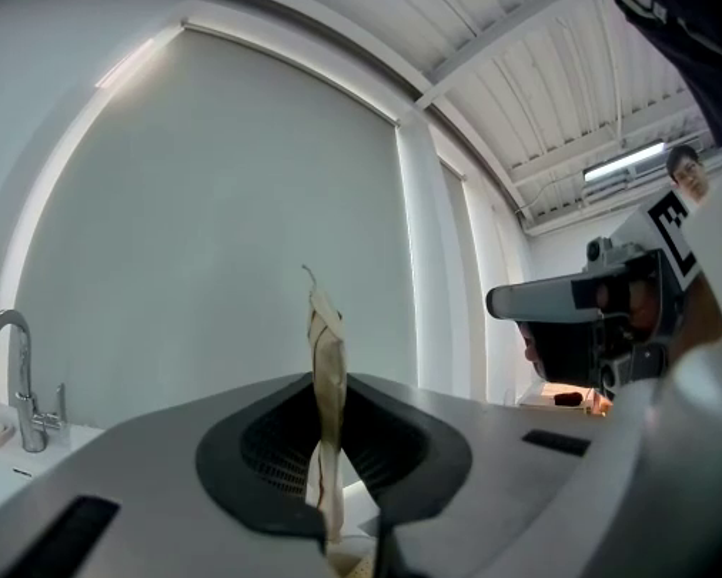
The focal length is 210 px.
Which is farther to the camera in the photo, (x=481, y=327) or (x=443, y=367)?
(x=481, y=327)

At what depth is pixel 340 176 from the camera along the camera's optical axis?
0.950 m

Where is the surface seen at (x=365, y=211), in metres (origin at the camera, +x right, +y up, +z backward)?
(0.031, 0.380, -1.027)

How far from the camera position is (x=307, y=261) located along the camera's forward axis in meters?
0.771

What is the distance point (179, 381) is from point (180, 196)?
1.826ft

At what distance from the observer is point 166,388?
1.362 feet

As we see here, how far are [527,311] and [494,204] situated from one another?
3.035 meters

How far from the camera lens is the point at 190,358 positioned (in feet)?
1.554

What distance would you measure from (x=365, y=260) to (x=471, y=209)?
64.88 inches

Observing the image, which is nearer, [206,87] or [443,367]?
[206,87]

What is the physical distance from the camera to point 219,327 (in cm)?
54.0

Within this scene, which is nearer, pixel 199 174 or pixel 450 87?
pixel 199 174

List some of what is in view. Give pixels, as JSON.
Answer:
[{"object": "flat tan paper-like packet", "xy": [326, 376]}]

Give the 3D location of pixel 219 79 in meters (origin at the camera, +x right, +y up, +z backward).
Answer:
(-0.605, 0.942, -0.570)

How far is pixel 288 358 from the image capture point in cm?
67.3

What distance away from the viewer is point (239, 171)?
626 millimetres

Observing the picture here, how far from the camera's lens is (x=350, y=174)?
999 millimetres

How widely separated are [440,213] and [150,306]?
4.523 ft
